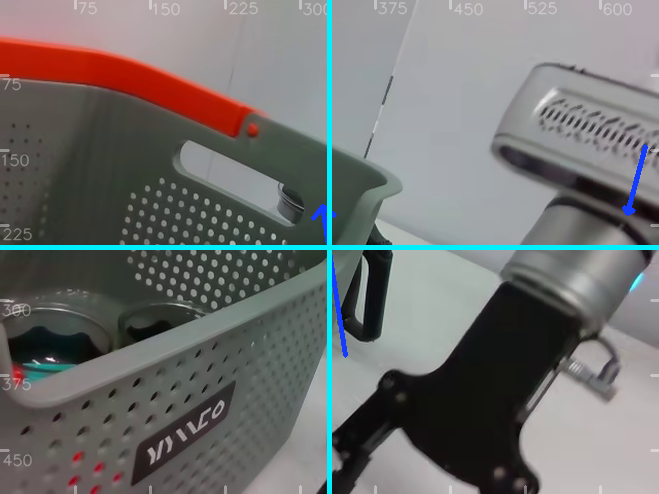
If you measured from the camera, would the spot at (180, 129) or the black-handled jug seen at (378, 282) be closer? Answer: the spot at (180, 129)
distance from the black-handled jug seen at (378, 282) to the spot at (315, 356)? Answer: approximately 171 mm
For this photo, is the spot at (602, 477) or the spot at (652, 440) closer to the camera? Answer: the spot at (602, 477)
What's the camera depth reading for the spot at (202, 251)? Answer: approximately 465 mm
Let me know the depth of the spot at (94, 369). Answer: approximately 187 mm
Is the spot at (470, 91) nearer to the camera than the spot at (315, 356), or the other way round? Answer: the spot at (315, 356)
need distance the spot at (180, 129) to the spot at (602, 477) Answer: approximately 427 mm
